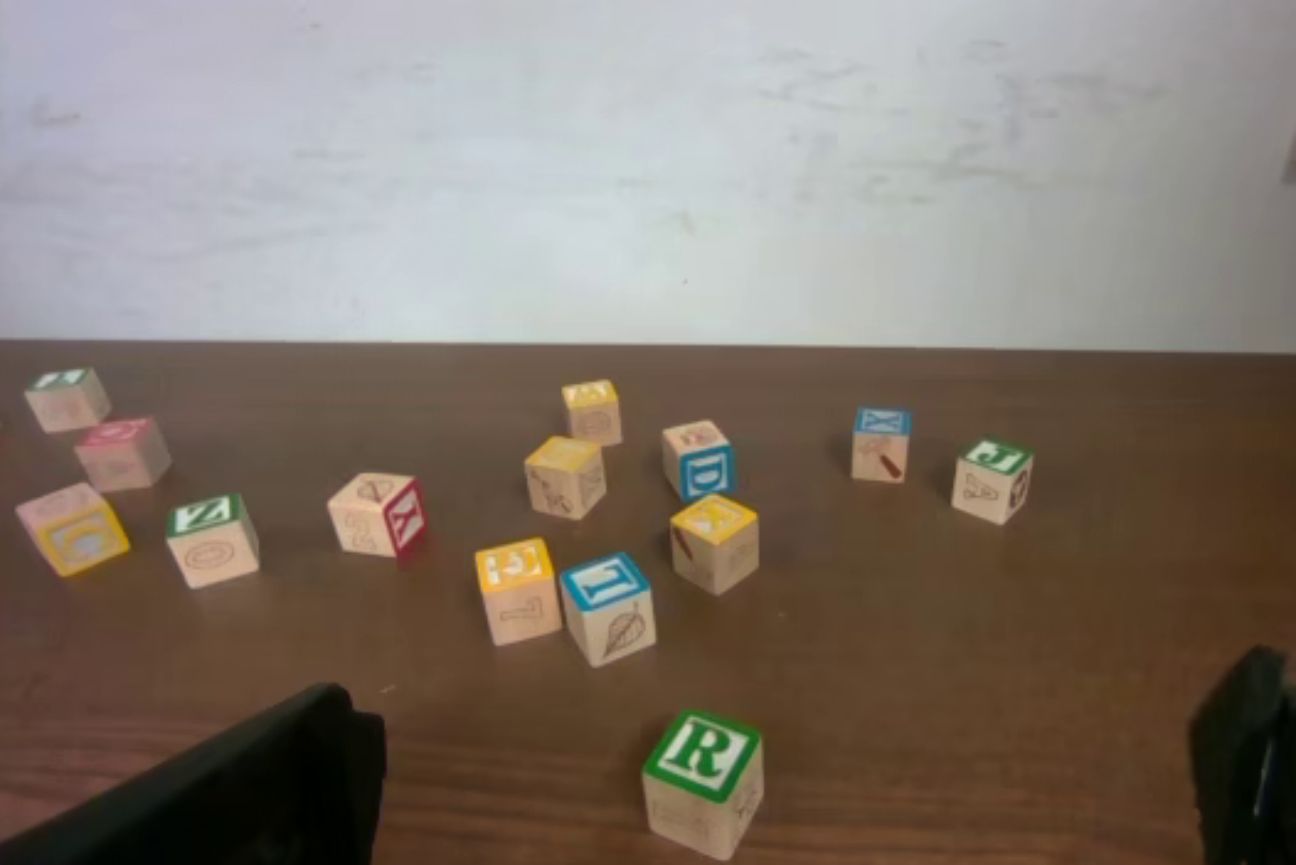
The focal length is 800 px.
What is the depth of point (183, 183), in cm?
59.3
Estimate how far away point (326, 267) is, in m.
0.62
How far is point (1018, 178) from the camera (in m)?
0.56
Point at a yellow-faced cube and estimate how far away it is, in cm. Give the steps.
Position in the image: (72, 521)
Edge pixels: (56, 494), (91, 564)
Span in the image = sqrt((91 - 56)^2 + (564 - 494)^2) = 78 px
Actual span: about 3.9 cm
Distance from the camera = focal length * actual span / span in the image = 800 * 3.9 / 78 = 40.0 cm
